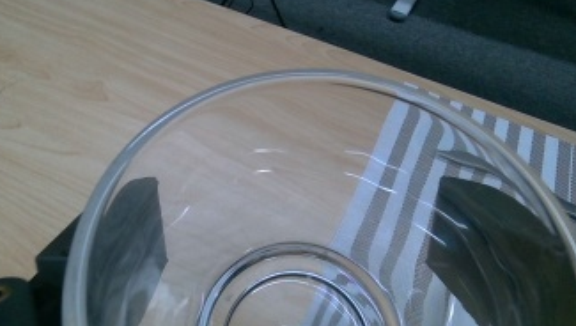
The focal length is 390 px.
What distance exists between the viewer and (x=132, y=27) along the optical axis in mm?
417

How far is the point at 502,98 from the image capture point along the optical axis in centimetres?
140.1

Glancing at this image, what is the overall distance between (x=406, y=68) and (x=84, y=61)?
4.163 feet

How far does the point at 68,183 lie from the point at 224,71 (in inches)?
7.12

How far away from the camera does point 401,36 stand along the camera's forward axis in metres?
1.555

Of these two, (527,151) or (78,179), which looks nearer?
(78,179)

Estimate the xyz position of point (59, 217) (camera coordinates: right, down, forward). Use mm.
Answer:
(-174, 41, 281)

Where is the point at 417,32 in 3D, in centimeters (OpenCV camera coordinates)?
(51.2, -51.9, 157.9)

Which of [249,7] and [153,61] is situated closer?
[153,61]

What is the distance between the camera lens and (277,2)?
5.289 feet

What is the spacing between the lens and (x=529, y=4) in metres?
1.779

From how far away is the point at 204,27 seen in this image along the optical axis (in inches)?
16.84

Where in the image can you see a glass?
(332, 252)

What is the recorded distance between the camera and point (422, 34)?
5.172ft

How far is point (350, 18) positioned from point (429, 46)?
332 millimetres

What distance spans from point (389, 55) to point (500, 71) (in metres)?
0.415

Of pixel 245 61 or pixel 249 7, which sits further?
pixel 249 7

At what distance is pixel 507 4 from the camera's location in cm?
176.4
